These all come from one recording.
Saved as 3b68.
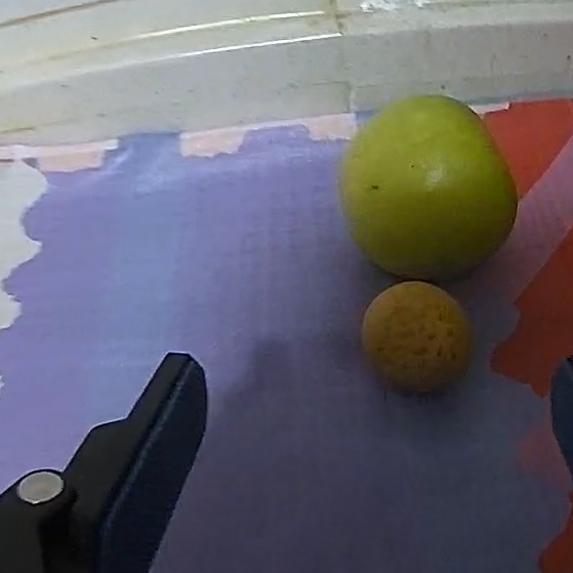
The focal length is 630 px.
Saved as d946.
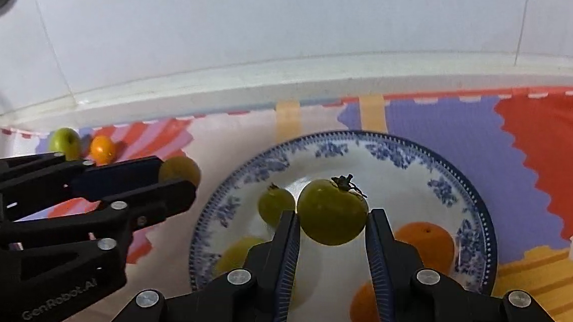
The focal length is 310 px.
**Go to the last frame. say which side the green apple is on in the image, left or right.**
Left.

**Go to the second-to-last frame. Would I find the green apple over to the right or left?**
Right.

